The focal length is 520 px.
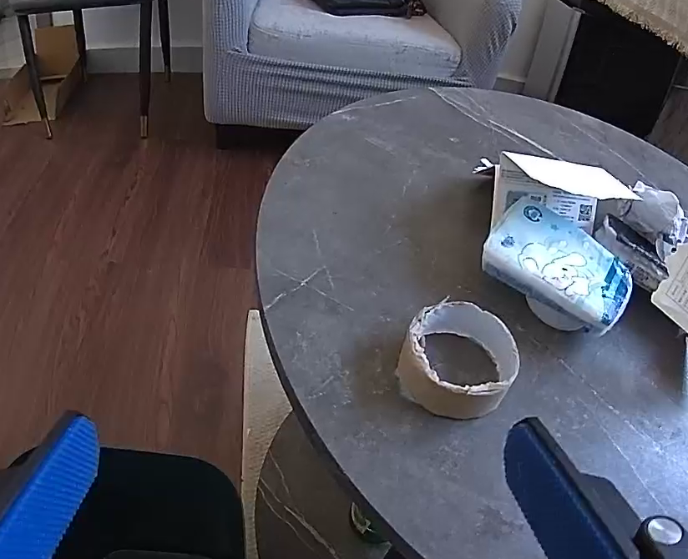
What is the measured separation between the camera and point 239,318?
0.889 m

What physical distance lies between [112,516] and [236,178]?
866mm

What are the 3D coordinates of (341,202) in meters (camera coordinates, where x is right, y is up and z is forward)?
(-0.001, 0.045, 0.295)

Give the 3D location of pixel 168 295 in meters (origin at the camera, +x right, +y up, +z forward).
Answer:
(-0.320, -0.030, 0.900)

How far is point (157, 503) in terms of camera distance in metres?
0.478

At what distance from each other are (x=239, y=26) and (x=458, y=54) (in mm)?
491

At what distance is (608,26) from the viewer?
4.332 ft

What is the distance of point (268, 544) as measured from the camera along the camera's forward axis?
50.1 cm

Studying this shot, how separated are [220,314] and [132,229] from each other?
310mm

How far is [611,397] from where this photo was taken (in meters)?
0.219

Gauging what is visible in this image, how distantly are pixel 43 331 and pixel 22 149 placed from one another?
0.699m

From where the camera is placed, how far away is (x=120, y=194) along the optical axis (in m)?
1.097

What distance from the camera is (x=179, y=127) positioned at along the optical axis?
4.412 feet

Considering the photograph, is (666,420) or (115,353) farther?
(115,353)

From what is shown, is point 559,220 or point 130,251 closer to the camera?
point 559,220

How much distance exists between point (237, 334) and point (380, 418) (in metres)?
0.698

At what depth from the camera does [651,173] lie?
1.336 ft

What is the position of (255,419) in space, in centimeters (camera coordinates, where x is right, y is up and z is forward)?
(-13.2, -21.2, 74.8)

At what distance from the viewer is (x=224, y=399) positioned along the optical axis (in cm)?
76.9

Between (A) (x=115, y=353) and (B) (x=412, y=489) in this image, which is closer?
(B) (x=412, y=489)

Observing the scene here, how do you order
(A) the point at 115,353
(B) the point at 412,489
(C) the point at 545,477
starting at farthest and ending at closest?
(A) the point at 115,353
(B) the point at 412,489
(C) the point at 545,477

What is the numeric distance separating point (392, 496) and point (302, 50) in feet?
3.390

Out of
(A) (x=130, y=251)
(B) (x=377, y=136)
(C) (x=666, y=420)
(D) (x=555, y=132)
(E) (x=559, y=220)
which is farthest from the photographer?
(A) (x=130, y=251)
